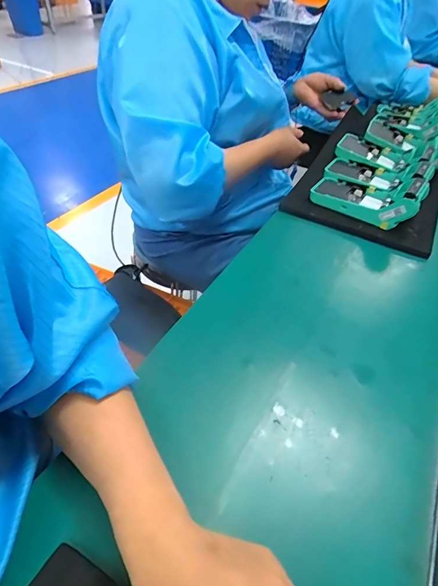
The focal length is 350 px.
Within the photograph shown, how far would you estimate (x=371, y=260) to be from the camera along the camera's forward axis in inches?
21.51

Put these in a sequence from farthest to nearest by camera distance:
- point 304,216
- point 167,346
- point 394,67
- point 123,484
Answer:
point 394,67
point 167,346
point 304,216
point 123,484

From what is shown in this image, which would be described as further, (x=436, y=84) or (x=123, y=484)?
(x=436, y=84)

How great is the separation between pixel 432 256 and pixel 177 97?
47.3 cm

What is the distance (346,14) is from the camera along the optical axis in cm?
110.0

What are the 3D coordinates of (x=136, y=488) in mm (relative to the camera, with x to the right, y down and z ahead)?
(-57, 135, 237)

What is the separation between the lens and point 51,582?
23.1cm

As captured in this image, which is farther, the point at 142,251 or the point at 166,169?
the point at 142,251

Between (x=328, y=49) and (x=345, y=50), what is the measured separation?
94mm

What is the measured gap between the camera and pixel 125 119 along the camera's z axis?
560 millimetres

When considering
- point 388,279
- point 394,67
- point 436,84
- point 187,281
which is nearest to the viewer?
point 388,279

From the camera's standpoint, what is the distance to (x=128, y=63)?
56.8cm

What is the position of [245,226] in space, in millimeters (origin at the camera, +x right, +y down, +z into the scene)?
(60, -149, 799)

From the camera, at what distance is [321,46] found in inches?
49.92

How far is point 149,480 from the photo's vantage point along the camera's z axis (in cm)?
24.5

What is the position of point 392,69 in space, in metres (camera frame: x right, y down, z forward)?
(0.550, -0.707, 1.154)

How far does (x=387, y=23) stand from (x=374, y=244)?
1.029m

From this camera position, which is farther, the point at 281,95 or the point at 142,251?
the point at 142,251

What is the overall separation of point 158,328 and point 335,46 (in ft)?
3.664

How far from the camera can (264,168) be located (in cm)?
74.9

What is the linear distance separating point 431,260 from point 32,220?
1.813ft

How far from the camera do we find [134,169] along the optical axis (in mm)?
601

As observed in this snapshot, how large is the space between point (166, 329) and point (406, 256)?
452 mm
